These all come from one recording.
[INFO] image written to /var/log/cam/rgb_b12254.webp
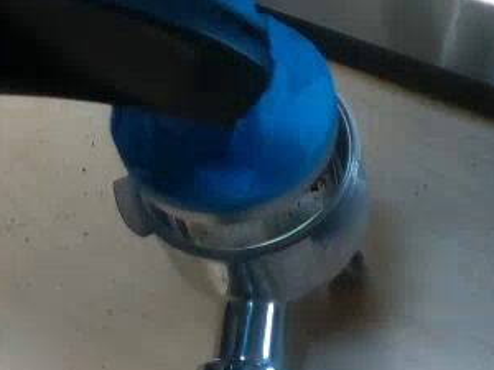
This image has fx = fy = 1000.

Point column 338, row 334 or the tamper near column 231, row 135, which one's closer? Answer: The tamper near column 231, row 135.
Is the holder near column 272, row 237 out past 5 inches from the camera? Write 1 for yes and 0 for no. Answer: 1
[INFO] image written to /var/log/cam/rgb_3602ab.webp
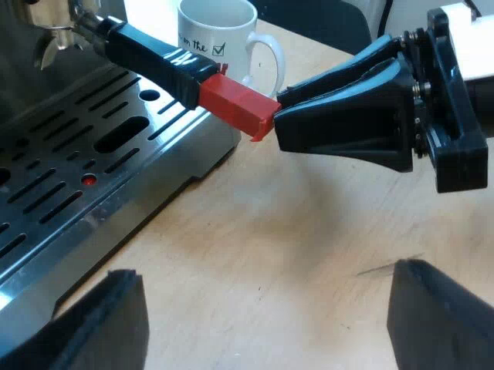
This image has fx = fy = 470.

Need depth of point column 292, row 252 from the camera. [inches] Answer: 15.4 inches.
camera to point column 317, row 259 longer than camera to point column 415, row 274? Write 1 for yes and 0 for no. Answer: 1
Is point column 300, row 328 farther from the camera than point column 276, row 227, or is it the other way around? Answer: Point column 276, row 227.
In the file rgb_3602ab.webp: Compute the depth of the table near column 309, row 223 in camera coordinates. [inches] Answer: 16.4 inches.
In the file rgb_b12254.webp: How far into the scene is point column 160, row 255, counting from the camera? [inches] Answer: 12.6 inches.
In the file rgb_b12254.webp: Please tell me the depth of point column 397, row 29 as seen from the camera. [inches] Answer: 12.4 inches.
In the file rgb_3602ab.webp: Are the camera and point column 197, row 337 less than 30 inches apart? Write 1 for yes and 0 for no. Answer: 1
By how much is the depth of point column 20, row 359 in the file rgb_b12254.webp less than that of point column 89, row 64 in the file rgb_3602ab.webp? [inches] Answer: 4.7 inches.
